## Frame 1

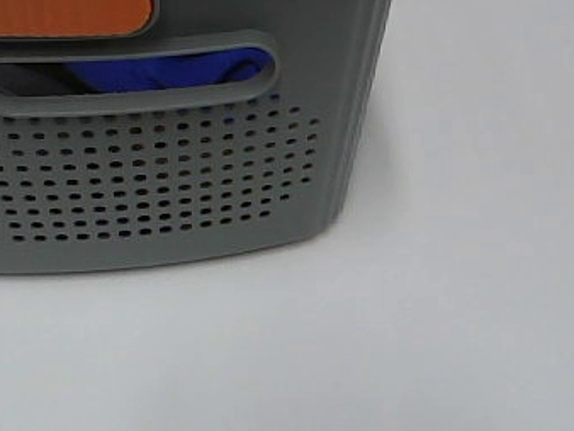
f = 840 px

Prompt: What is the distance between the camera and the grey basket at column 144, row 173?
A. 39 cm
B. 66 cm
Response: A. 39 cm

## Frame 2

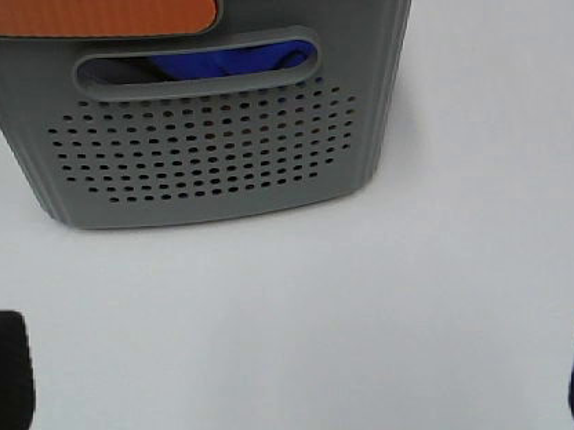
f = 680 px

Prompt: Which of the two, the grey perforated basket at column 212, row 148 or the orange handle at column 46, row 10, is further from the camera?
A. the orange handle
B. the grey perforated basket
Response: B. the grey perforated basket

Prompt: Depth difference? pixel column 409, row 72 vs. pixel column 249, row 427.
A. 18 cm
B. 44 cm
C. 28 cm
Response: A. 18 cm

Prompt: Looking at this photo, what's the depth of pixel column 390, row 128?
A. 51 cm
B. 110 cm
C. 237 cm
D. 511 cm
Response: A. 51 cm

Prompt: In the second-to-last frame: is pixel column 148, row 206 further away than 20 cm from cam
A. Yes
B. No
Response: A. Yes

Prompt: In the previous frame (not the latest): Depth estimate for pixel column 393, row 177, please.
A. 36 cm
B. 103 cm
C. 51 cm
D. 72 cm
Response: C. 51 cm

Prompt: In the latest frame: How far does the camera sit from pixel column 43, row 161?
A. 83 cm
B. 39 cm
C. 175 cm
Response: B. 39 cm

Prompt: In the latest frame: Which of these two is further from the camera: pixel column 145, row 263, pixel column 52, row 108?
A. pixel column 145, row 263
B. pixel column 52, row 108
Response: A. pixel column 145, row 263

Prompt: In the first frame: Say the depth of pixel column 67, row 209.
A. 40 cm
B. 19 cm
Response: A. 40 cm

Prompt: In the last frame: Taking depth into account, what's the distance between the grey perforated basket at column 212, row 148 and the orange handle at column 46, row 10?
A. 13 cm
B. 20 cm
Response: A. 13 cm

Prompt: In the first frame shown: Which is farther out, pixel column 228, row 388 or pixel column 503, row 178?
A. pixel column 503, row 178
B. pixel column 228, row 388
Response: A. pixel column 503, row 178

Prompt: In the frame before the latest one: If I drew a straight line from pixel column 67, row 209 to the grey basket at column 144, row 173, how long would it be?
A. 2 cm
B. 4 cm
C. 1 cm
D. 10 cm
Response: B. 4 cm

